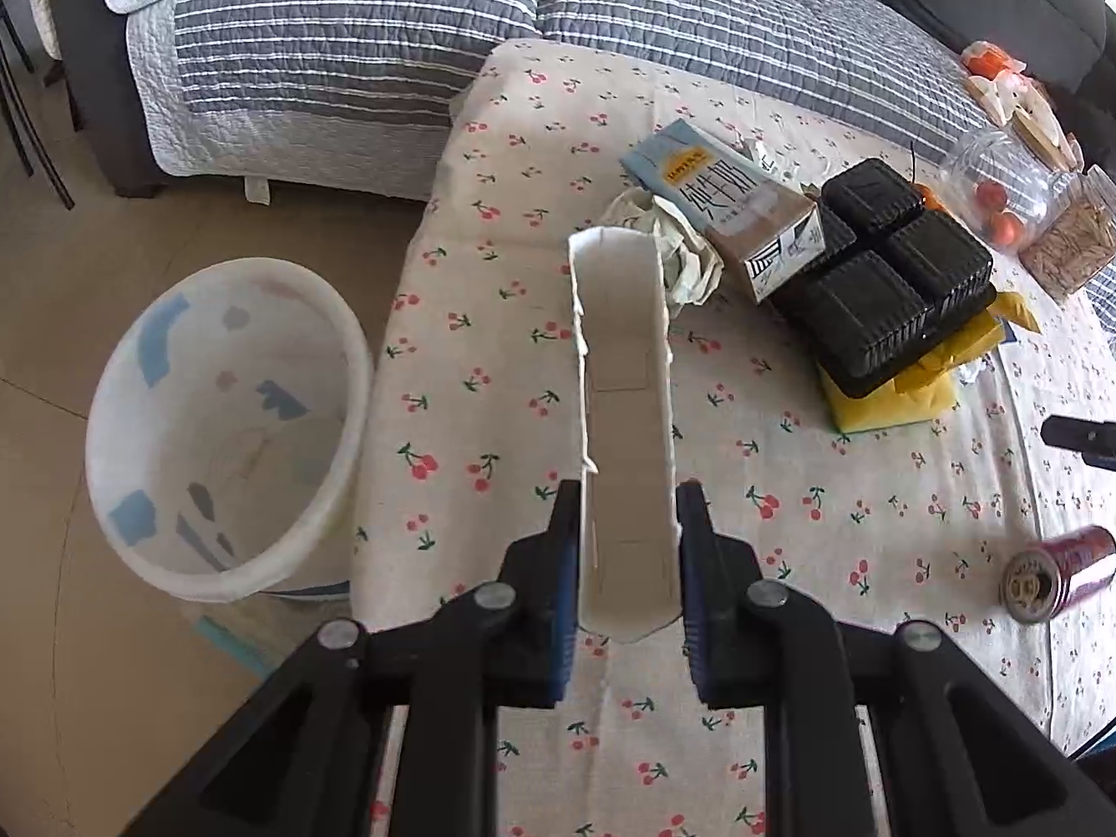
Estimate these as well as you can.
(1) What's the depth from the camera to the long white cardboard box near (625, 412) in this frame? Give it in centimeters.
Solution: roughly 11.9cm
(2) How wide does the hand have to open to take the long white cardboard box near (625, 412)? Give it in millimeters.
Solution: roughly 21mm
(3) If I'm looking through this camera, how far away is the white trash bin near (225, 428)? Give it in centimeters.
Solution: roughly 29.3cm
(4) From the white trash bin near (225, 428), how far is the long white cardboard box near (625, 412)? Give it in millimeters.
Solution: roughly 347mm
